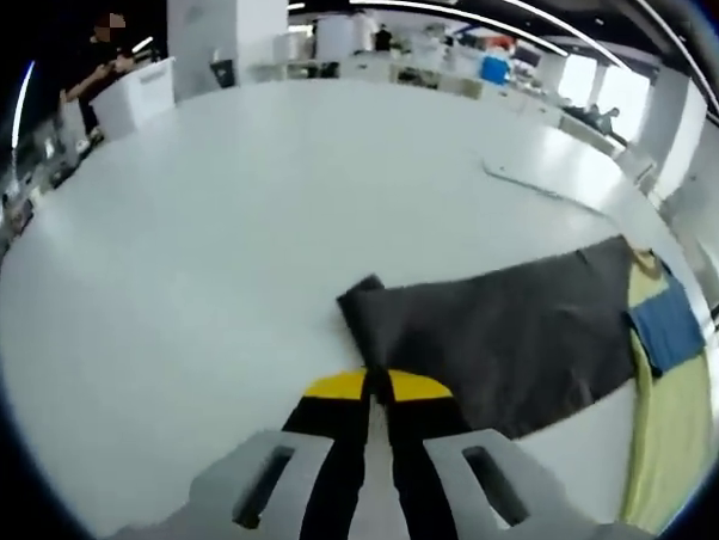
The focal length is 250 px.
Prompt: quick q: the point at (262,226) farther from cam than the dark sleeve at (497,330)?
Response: Yes.

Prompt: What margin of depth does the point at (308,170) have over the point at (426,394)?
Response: 0.169 meters.

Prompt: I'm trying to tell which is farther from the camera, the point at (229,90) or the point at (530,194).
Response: The point at (229,90).

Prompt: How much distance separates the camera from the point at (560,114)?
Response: 1.375 meters.

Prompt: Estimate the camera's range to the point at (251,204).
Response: 0.215 meters.

